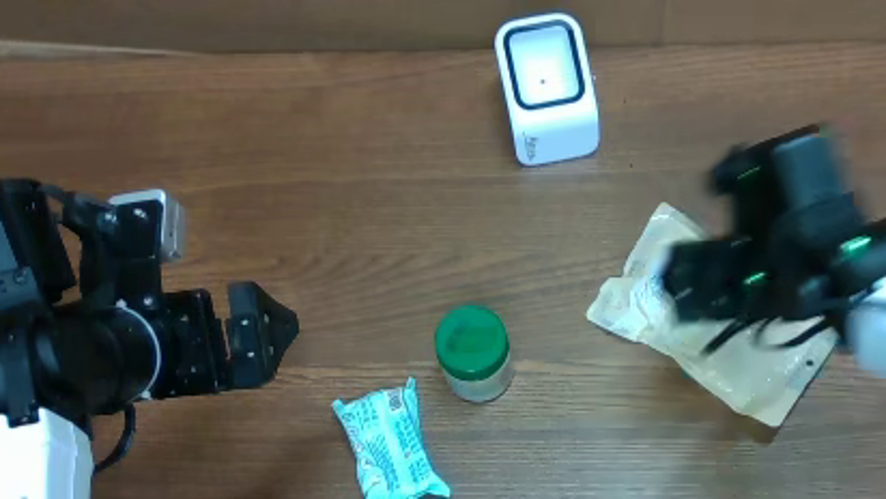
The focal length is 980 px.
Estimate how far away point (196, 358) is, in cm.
61.6
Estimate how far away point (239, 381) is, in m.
0.636
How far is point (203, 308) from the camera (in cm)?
61.0
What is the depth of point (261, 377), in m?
0.633
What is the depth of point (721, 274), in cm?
75.4
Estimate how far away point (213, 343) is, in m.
0.614
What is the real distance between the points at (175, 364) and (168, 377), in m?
0.009
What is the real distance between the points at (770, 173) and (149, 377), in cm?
41.6
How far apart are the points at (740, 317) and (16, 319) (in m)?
0.495
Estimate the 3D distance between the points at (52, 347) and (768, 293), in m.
0.466
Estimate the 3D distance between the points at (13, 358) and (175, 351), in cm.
17.0
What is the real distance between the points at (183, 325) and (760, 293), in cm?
39.6
